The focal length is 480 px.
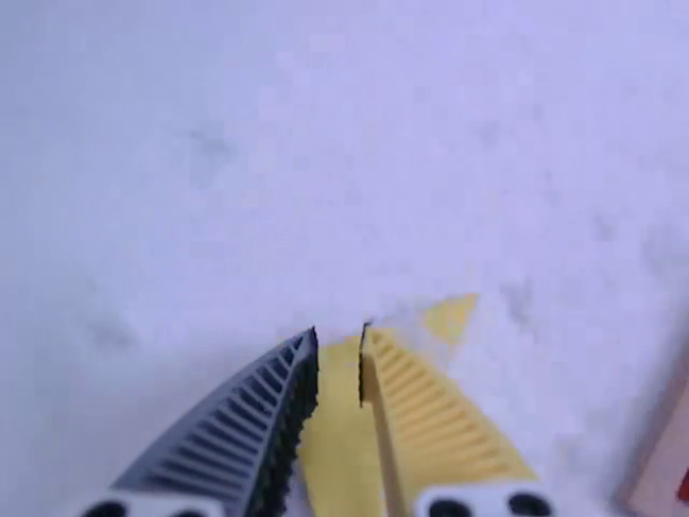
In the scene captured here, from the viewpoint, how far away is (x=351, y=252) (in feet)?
0.552

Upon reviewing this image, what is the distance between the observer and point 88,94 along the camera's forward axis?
0.195 meters

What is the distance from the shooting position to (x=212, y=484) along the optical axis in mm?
80

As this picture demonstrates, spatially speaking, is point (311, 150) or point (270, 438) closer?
point (270, 438)

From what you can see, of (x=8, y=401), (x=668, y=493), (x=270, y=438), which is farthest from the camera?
(x=8, y=401)

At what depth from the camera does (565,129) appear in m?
0.166

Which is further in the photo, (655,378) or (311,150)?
(311,150)

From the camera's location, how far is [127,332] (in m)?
0.173

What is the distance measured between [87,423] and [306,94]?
140 mm

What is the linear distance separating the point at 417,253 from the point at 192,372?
0.285 ft

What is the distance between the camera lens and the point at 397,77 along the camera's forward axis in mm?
178

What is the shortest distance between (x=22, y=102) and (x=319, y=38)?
125 millimetres

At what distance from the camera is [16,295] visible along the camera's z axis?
0.182 meters

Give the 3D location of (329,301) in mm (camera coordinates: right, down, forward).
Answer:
(-5, 14, 166)

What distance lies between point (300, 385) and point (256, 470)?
29mm

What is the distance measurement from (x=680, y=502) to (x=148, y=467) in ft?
0.469

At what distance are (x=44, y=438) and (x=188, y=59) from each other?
149mm

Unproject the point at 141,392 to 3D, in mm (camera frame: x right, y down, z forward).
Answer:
(-70, 46, 168)

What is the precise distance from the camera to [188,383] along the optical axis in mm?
166

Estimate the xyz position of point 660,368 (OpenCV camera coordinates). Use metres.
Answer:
(0.096, 0.033, 0.148)

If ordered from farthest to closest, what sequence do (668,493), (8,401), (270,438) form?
(8,401) → (668,493) → (270,438)

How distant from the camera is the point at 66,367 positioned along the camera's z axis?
0.173 metres

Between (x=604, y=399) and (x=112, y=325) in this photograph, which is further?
(x=112, y=325)
